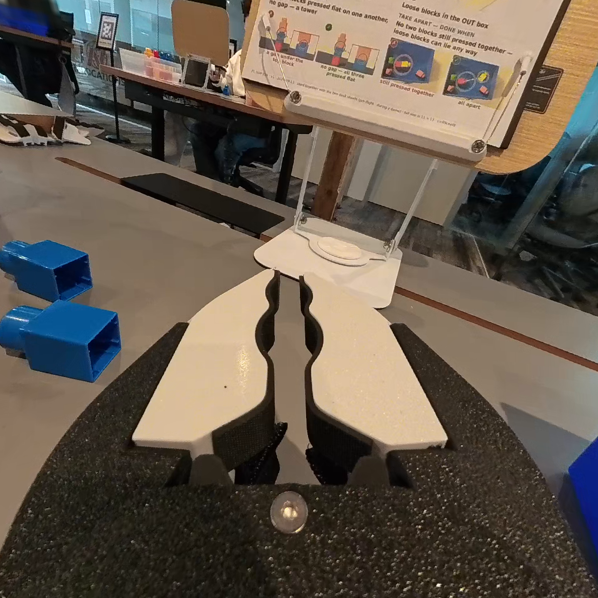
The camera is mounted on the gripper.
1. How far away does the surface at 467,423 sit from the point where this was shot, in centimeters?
6.7 centimeters
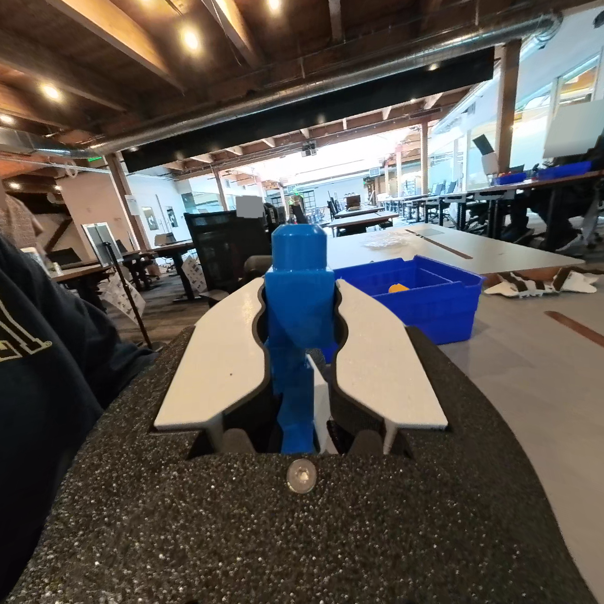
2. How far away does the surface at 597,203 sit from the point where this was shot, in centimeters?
234.7 centimeters
